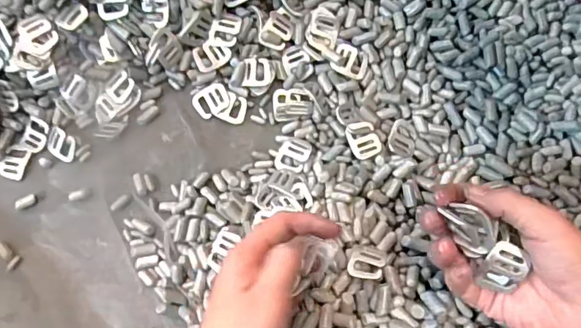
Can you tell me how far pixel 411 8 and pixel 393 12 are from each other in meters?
0.017

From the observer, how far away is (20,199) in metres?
0.451

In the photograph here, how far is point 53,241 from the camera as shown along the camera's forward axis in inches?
17.49

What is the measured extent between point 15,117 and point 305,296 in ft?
1.048

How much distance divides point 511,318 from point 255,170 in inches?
9.26

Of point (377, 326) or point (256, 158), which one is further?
point (256, 158)

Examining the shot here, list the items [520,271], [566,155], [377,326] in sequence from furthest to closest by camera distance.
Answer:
1. [566,155]
2. [377,326]
3. [520,271]

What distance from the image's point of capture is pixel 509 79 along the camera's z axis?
0.439m

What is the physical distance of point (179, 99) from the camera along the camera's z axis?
0.458 metres

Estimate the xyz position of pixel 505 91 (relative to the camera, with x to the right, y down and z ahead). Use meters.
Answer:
(0.194, -0.065, 0.433)

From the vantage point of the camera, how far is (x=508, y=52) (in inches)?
17.25

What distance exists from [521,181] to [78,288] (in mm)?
395

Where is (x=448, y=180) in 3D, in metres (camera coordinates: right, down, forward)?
(0.135, 0.014, 0.415)

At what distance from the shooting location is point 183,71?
1.490 feet

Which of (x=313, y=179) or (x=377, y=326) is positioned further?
(x=313, y=179)

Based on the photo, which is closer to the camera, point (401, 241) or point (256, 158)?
point (401, 241)

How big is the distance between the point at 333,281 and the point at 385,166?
0.108 m

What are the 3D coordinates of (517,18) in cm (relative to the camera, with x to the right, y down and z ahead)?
(21.5, -13.7, 45.3)

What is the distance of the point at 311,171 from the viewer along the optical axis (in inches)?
16.88

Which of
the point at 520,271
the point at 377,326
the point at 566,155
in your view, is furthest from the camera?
the point at 566,155

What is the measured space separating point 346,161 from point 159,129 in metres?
0.174

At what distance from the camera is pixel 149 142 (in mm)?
449

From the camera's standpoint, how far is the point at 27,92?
0.452 meters
